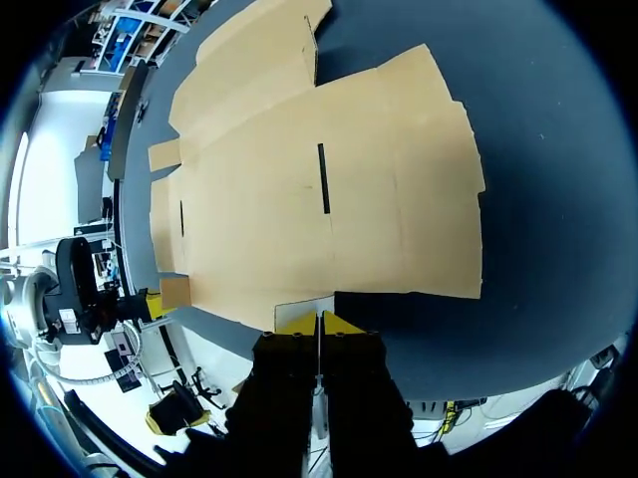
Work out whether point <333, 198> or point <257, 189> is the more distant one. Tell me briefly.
Point <257, 189> is farther.

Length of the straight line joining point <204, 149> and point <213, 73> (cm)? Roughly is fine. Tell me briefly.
That's roughly 12cm.

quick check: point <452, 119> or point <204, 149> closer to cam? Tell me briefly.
The closer one is point <452, 119>.

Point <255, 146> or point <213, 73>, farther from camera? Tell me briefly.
That would be point <213, 73>.

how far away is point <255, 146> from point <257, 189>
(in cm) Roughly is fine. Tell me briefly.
Around 4cm, point to point.

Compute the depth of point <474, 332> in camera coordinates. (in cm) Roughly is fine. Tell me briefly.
9cm, roughly.

